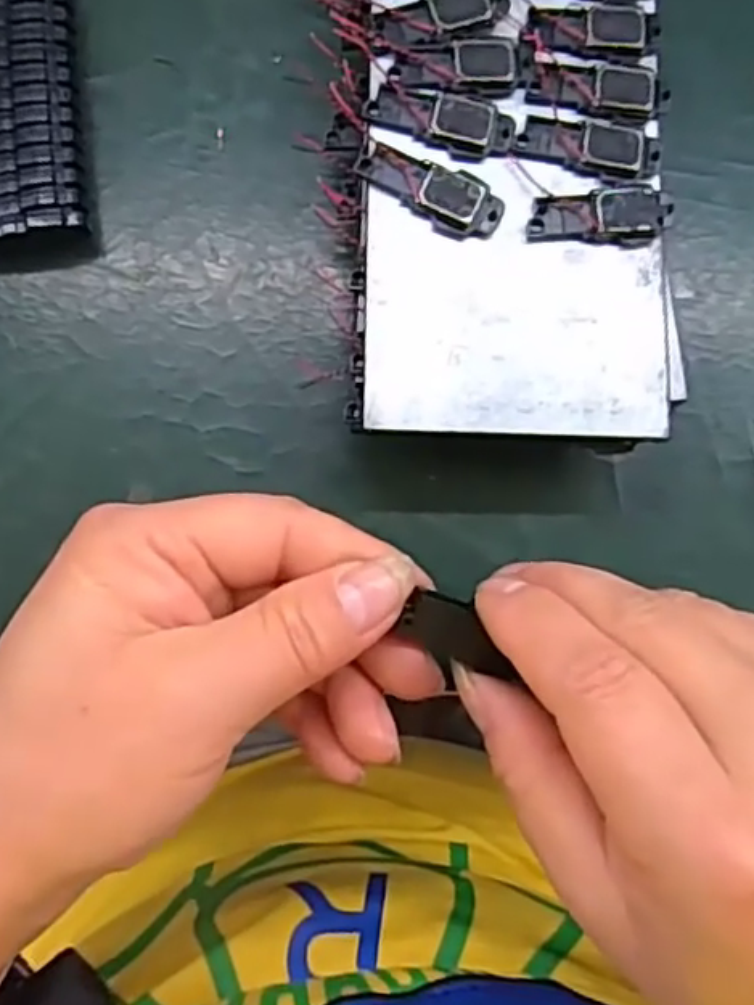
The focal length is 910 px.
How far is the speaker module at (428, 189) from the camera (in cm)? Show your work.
Opposite edges: (365, 153), (498, 227)
Real size ~ 4.0 cm
Size in the image = sqrt((498 - 365)**2 + (227 - 153)**2) = 152 px
Distance = focal length * real size / size in the image = 910 * 4.0 / 152 = 23.9 cm
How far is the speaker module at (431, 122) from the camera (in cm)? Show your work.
Opposite edges: (375, 94), (513, 143)
Real size ~ 3.9 cm
Size in the image = sqrt((513 - 375)**2 + (143 - 94)**2) = 146 px
Distance = focal length * real size / size in the image = 910 * 3.9 / 146 = 24.3 cm
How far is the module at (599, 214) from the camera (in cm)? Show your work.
Opposite edges: (532, 214), (670, 213)
Real size ~ 3.7 cm
Size in the image = sqrt((670 - 532)**2 + (214 - 213)**2) = 138 px
Distance = focal length * real size / size in the image = 910 * 3.7 / 138 = 24.4 cm
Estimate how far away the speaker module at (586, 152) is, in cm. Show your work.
Opposite edges: (518, 134), (658, 161)
Real size ~ 3.8 cm
Size in the image = sqrt((658 - 518)**2 + (161 - 134)**2) = 143 px
Distance = focal length * real size / size in the image = 910 * 3.8 / 143 = 24.2 cm
